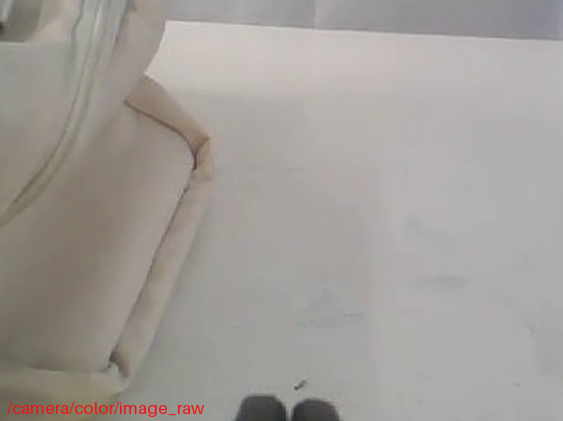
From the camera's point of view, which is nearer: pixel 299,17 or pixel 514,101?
Pixel 514,101.
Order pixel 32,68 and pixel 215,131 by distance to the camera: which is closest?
Pixel 32,68.
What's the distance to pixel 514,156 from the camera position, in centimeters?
52.5 cm.
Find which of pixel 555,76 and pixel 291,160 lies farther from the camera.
Pixel 555,76.
